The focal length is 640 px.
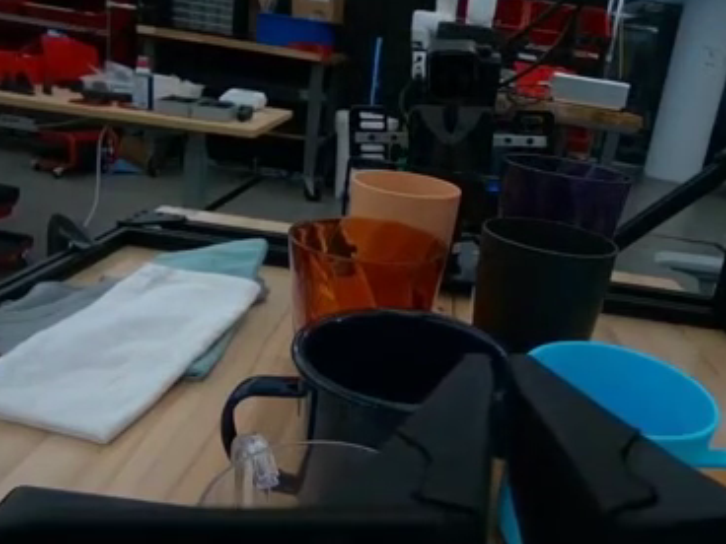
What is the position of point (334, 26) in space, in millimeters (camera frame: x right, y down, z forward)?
(-182, -1690, 4475)

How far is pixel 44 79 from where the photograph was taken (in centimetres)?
250.2

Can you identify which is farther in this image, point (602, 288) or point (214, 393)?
point (214, 393)

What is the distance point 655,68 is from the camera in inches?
200.73

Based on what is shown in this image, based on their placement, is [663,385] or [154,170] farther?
[154,170]

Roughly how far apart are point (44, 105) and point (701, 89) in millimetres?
4867

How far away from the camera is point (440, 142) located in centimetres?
51.8

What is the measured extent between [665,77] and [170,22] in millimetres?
3877

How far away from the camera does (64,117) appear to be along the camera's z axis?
2264 millimetres

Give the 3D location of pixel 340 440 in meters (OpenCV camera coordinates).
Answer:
(-0.008, 0.068, 0.260)

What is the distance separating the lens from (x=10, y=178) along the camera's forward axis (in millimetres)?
3976

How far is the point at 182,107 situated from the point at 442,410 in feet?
7.871

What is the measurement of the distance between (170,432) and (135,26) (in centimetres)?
453.2

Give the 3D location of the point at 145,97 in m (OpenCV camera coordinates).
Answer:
(-0.749, -0.609, 2.354)

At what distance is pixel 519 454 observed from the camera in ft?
0.298

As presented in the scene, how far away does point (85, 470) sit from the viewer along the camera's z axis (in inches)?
15.66

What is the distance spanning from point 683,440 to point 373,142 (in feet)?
1.408

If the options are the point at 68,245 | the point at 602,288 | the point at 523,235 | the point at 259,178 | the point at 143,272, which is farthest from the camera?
the point at 259,178

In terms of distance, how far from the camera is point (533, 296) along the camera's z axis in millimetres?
326

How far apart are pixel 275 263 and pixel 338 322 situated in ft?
1.533

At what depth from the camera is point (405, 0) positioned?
177.65 inches

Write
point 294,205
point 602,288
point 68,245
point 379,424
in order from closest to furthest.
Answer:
point 379,424
point 602,288
point 68,245
point 294,205

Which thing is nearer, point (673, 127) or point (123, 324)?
point (123, 324)
